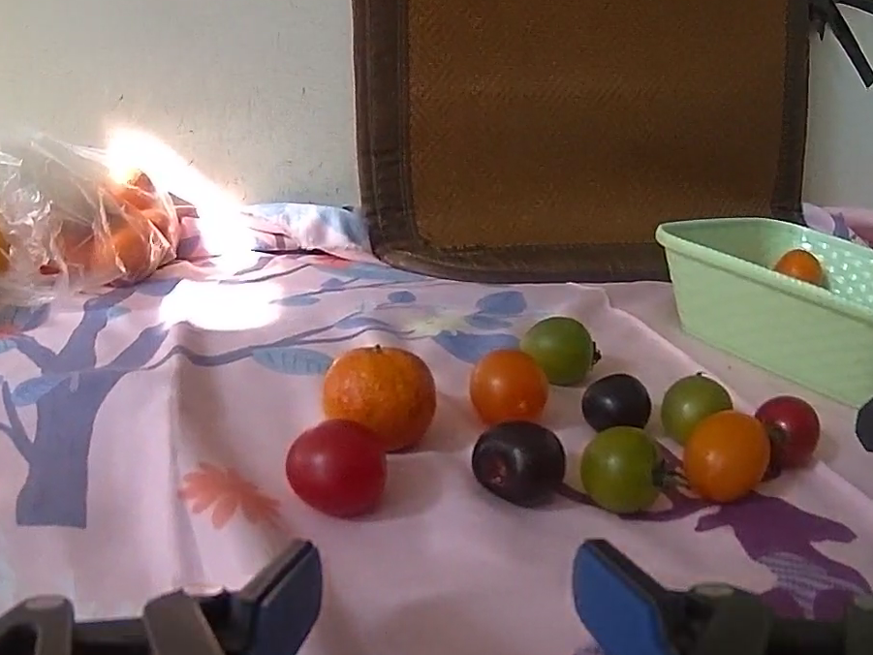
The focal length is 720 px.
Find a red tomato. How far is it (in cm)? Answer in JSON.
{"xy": [337, 466], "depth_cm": 20.7}
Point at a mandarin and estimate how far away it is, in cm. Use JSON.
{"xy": [381, 396], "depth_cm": 23.6}
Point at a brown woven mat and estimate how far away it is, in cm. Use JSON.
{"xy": [577, 62], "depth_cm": 48.4}
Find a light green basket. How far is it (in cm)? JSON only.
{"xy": [810, 304], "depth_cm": 30.7}
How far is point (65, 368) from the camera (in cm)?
28.1
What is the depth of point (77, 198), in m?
0.367
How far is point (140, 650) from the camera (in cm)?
8.6
